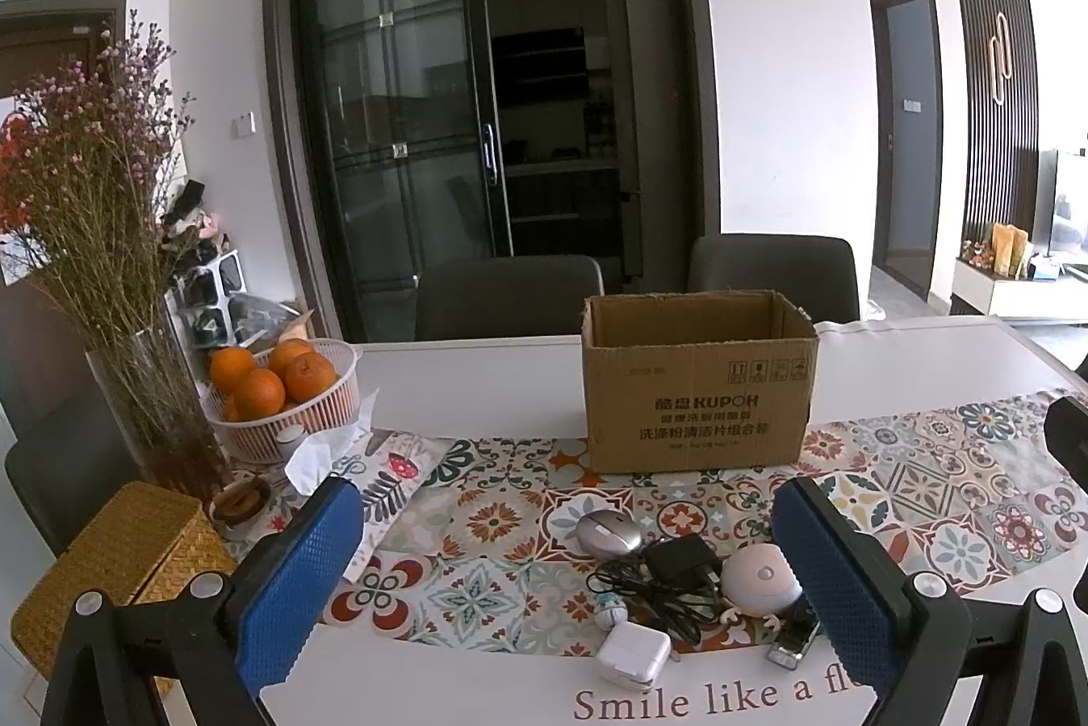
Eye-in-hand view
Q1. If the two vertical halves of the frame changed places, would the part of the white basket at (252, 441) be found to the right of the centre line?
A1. Yes

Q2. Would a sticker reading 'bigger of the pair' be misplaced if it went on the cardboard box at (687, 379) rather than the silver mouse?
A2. No

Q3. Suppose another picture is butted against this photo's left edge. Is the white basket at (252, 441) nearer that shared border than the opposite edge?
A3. Yes

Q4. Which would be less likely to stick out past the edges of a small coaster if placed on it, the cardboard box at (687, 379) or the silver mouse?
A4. The silver mouse

